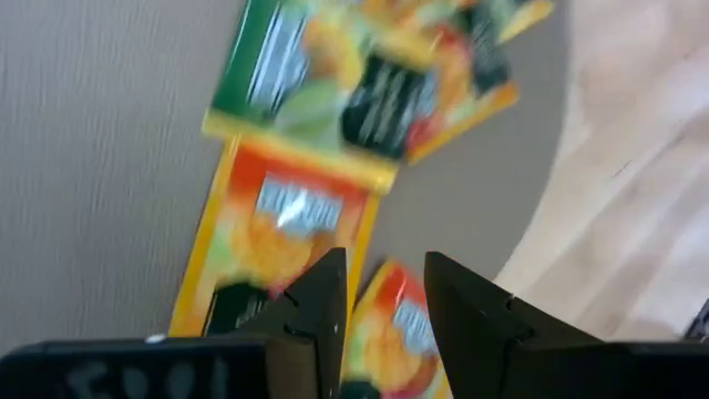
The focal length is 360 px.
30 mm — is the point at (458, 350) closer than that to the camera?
No
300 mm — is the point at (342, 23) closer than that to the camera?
Yes
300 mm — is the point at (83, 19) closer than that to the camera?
Yes
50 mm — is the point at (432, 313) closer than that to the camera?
No
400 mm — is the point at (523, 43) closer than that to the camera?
Yes
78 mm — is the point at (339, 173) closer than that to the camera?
No
